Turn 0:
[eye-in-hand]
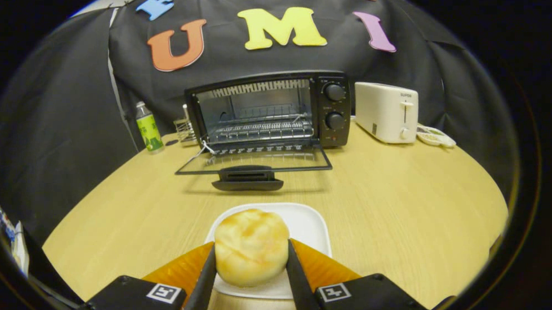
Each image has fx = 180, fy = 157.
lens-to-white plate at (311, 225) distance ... 197 millimetres
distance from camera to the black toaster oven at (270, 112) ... 570 millimetres
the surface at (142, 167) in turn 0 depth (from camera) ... 434 millimetres
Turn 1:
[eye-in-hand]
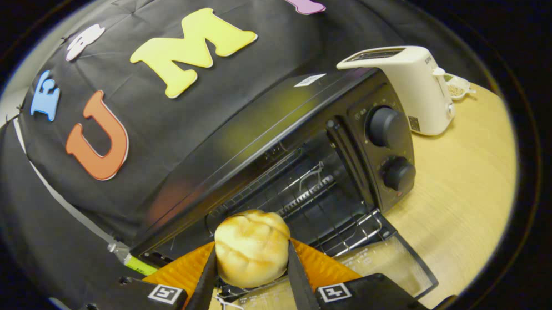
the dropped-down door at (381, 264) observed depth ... 150 millimetres
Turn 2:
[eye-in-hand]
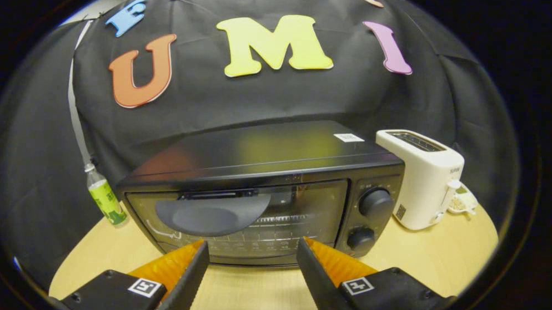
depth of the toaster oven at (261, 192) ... 156 millimetres
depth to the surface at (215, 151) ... 227 millimetres
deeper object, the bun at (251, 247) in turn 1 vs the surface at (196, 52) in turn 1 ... the surface at (196, 52) in turn 1
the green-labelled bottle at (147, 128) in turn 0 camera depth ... 469 millimetres
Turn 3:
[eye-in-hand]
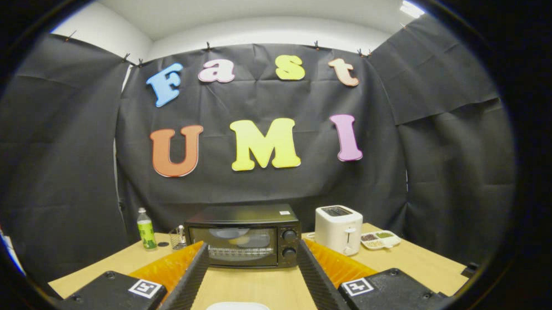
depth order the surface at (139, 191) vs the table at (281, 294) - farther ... the surface at (139, 191)
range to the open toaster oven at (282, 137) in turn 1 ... 123 millimetres
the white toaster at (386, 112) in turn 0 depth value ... 366 millimetres
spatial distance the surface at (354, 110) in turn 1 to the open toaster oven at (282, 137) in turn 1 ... 61 millimetres
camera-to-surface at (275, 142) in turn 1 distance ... 123 millimetres
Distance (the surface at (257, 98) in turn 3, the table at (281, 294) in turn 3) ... 1024 millimetres
